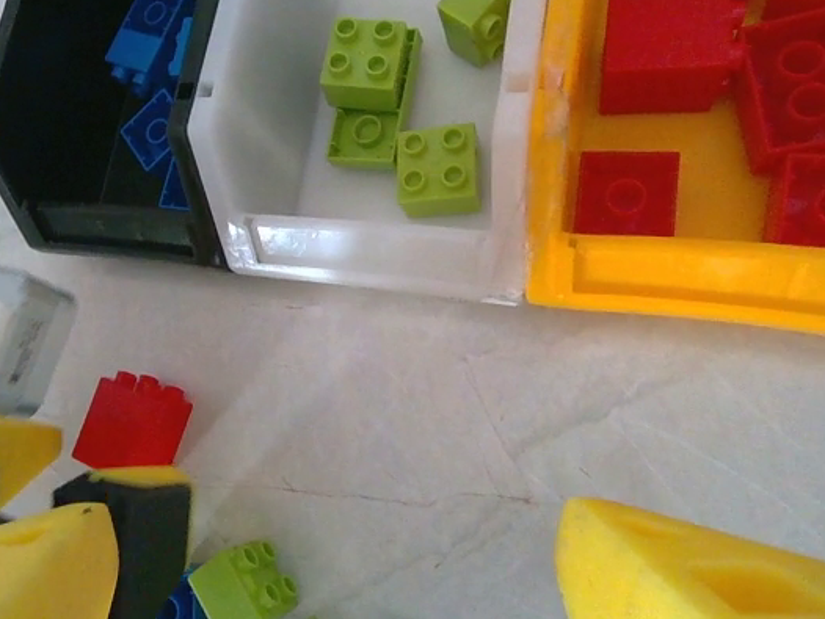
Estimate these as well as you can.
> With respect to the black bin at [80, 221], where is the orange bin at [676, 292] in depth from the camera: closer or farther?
closer
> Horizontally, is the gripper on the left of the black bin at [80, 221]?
no
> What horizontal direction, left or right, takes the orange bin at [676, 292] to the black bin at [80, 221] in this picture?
left
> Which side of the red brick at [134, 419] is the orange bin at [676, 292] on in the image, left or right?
right
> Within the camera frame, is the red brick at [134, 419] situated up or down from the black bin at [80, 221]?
down
